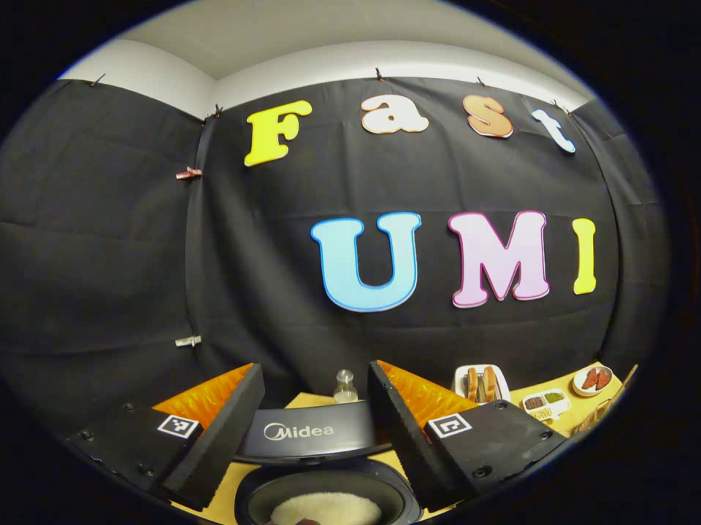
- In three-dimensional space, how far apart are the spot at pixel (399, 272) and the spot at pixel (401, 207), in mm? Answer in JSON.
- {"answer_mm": 213}
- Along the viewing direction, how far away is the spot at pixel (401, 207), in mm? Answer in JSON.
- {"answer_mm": 656}
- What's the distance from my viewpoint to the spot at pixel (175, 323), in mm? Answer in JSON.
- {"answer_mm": 589}
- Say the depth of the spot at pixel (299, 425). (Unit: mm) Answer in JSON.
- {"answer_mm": 105}
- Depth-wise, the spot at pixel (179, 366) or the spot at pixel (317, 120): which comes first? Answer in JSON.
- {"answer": "spot at pixel (179, 366)"}
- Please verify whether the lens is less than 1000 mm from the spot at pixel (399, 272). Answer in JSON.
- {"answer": true}
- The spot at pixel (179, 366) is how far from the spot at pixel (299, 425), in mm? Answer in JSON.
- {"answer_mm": 754}
